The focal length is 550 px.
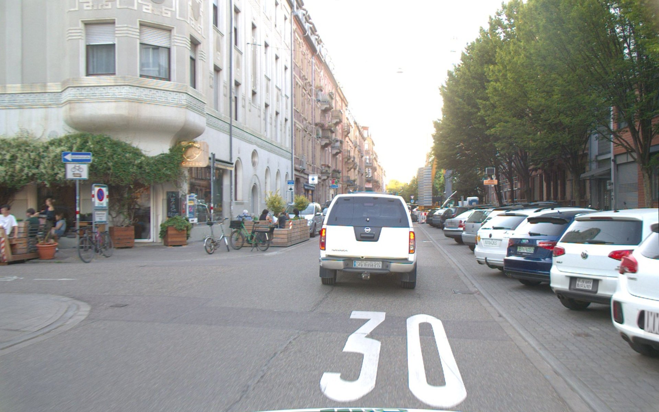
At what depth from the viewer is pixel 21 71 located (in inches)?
759

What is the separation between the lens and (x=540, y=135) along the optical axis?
24.2 m

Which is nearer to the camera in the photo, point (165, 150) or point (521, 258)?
point (521, 258)

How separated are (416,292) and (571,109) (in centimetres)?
1518

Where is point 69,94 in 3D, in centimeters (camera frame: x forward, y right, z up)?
(1833, -878, 342)

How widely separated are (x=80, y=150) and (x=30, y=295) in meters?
9.41

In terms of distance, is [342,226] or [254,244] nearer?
[342,226]

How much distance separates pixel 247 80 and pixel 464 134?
14.4 m

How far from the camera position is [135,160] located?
59.3ft

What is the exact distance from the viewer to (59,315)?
7.43 metres

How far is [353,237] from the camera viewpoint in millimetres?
9725

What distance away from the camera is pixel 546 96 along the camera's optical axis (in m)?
22.0

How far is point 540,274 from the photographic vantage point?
999 cm

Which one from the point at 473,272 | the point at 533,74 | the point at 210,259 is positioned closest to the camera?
the point at 473,272

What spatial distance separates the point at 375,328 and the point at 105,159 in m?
13.4

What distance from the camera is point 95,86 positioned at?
18.2m

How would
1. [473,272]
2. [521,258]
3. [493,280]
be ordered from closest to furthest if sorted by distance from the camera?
1. [521,258]
2. [493,280]
3. [473,272]

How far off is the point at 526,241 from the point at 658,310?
5.30 metres

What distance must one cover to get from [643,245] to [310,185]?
44.4 meters

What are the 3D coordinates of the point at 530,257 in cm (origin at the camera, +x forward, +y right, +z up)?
(997, 351, -94)

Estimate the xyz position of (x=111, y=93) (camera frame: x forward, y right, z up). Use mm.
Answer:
(18136, -7321, 3411)

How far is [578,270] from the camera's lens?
7.72 m

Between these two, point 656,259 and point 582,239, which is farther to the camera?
point 582,239
